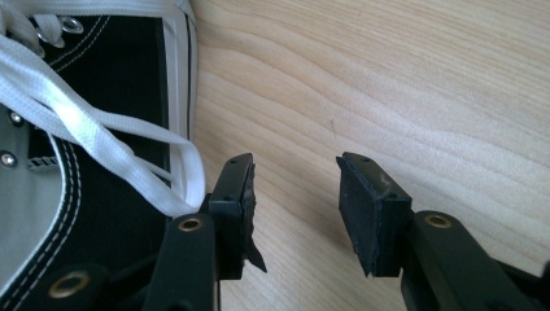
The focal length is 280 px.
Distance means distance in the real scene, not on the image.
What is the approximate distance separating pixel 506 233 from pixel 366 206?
8.1cm

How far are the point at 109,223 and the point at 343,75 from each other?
0.12m

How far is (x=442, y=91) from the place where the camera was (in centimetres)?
13.4

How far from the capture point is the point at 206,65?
170mm

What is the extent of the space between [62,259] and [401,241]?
0.10 metres

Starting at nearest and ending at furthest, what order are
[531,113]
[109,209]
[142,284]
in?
[142,284] → [109,209] → [531,113]

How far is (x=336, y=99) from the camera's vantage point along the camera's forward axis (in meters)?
0.14

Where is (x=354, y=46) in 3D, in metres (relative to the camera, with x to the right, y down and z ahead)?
(0.043, -0.059, 0.151)

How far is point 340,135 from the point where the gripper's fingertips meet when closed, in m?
0.04

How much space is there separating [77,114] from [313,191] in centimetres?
9.8

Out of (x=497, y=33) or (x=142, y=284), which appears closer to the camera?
(x=142, y=284)

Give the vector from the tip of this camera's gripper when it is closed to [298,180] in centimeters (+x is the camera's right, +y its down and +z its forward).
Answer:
(0.3, 0.6, 2.7)

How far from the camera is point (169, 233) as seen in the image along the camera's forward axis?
2.55 inches

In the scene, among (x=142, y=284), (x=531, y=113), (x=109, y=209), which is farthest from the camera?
(x=531, y=113)

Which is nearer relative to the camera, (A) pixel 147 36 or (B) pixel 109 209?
(B) pixel 109 209

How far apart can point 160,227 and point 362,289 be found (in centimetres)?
8.8

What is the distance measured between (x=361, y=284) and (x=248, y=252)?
0.07m

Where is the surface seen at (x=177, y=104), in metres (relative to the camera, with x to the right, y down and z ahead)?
(-0.048, -0.025, 0.138)

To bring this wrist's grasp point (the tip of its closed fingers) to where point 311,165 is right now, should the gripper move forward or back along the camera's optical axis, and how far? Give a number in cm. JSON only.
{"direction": "forward", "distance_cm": 2.7}

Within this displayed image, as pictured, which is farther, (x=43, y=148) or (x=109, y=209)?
(x=43, y=148)

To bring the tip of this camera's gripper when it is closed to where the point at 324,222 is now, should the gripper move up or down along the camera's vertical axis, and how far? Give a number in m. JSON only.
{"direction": "down", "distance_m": 0.025}

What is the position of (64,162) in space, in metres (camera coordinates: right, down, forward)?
(-0.070, 0.002, 0.094)

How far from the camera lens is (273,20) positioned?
0.17m

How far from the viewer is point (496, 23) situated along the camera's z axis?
0.448 ft

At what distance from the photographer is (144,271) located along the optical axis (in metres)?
0.07

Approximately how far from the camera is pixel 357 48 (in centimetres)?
15.0

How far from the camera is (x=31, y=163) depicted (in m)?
0.12
